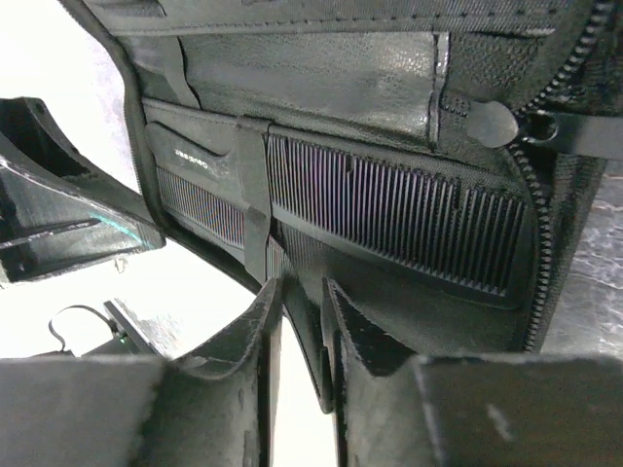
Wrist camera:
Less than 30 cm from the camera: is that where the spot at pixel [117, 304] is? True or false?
false
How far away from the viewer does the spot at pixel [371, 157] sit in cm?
11.1
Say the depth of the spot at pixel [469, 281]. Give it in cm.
10.1
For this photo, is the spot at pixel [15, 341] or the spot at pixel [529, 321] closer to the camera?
spot at pixel [529, 321]
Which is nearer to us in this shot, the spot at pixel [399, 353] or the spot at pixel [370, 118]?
spot at pixel [399, 353]
